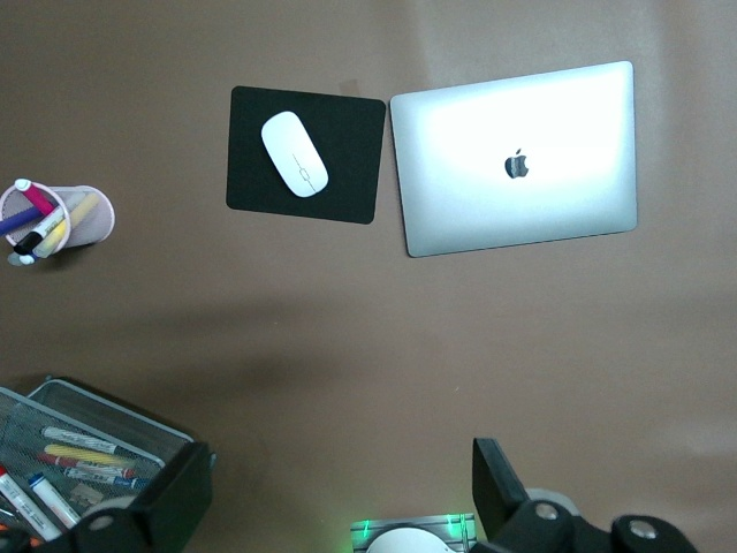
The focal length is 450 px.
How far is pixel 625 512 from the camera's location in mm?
663

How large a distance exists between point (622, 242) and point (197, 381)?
63.4 centimetres

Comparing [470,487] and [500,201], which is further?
[470,487]

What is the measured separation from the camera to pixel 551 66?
555mm

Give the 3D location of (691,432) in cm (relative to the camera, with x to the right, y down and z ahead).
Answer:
(45.8, 21.6, 63.3)

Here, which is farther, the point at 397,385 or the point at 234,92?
the point at 397,385

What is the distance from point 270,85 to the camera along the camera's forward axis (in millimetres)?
582

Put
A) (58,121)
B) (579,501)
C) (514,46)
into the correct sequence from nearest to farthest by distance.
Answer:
(514,46) → (58,121) → (579,501)

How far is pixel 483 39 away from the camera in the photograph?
555 millimetres

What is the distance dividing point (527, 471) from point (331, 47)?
65.6cm

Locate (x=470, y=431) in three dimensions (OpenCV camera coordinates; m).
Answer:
(0.145, 0.221, 0.656)

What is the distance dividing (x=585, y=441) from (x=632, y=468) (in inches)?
3.23

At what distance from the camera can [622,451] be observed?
646 millimetres

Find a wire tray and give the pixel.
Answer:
(104, 429)

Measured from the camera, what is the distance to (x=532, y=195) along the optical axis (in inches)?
22.95

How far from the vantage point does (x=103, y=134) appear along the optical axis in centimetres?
60.7

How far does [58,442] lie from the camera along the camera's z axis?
0.637m

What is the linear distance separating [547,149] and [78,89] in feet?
2.063
